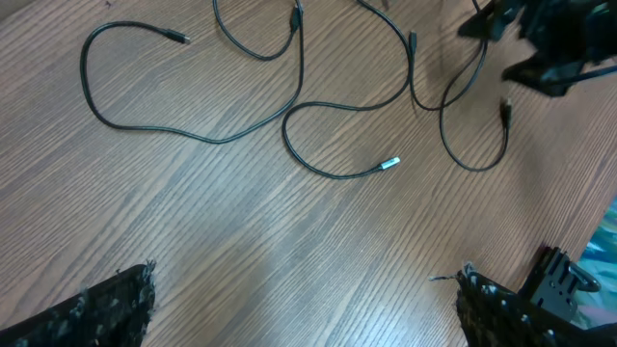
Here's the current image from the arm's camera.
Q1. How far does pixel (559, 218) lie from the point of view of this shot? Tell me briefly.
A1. 0.51 m.

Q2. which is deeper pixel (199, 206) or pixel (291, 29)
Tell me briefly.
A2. Pixel (291, 29) is farther.

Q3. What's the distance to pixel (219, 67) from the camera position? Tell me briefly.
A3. 0.42 m from the camera.

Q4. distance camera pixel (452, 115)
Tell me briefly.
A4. About 0.50 m from the camera.

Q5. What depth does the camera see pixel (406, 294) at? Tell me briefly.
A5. Its depth is about 0.43 m.

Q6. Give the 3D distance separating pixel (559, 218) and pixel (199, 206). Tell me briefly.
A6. Approximately 0.57 m.

